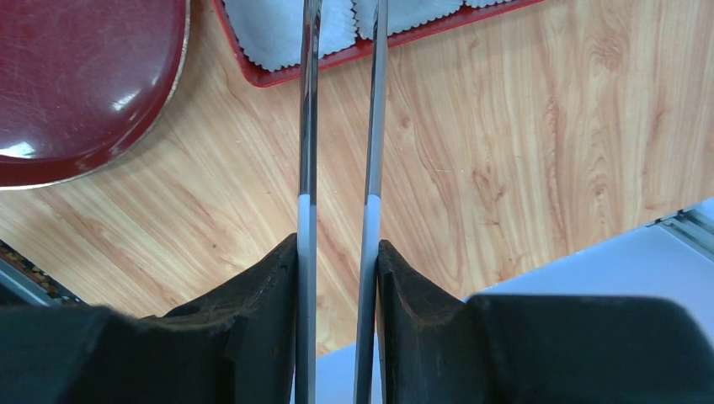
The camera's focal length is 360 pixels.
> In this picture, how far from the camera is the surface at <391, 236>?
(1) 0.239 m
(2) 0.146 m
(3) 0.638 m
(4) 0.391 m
(4)
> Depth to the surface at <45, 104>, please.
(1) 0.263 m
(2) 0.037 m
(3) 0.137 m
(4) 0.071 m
(1)
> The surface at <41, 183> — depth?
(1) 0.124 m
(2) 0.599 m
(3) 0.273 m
(3)
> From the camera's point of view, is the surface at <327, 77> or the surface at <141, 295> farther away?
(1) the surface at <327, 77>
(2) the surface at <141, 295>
(2)
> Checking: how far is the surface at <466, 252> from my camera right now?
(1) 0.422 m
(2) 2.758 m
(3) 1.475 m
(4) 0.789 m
(1)
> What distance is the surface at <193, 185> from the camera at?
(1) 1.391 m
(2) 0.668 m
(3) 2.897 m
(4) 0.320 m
(4)
